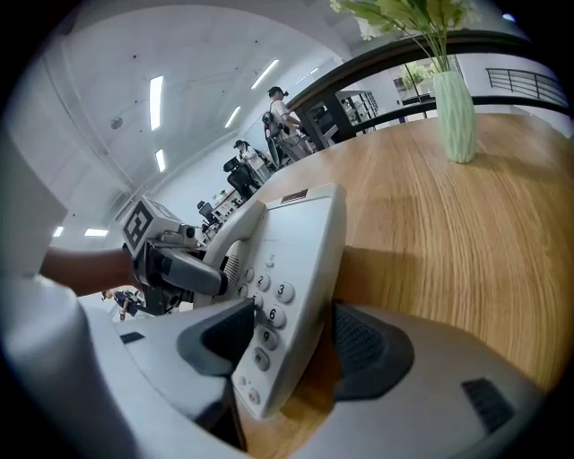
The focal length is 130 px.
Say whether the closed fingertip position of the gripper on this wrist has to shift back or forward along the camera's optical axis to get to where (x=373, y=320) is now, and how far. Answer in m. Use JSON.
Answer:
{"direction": "back", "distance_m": 0.054}

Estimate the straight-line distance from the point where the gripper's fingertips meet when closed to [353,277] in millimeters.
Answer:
71

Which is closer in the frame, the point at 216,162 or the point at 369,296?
the point at 369,296

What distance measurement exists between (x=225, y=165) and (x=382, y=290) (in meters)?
2.401

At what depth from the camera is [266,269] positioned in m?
0.119

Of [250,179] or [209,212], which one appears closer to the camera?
[250,179]

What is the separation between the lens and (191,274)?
10.5cm

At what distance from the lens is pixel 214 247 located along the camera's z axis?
0.148 m

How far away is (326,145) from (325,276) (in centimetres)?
68.2

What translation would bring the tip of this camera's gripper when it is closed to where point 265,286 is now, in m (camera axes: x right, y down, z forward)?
(-0.014, -0.007, 0.003)

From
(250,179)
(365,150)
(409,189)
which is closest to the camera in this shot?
(409,189)

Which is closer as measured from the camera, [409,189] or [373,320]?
[373,320]

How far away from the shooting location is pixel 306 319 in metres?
0.094

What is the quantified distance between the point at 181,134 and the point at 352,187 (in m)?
5.466

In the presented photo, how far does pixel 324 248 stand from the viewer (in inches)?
3.92

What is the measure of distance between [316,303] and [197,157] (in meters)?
6.011

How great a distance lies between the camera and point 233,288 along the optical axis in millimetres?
140

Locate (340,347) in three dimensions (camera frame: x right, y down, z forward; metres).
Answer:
(0.032, 0.072, 0.066)

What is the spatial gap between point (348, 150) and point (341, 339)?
0.454m

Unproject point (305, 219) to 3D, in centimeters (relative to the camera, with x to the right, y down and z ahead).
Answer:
(1.4, -1.1, 11.5)

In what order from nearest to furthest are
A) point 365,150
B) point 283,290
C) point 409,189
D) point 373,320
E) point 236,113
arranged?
point 373,320, point 283,290, point 409,189, point 365,150, point 236,113

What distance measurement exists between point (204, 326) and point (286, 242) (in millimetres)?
86

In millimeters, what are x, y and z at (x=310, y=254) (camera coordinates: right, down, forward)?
(15, 16, 94)

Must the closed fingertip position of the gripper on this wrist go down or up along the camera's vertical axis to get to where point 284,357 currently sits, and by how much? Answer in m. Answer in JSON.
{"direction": "down", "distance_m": 0.028}

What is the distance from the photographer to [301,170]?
481 mm

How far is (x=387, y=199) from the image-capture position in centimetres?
15.5

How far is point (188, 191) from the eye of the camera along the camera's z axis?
400.4 cm
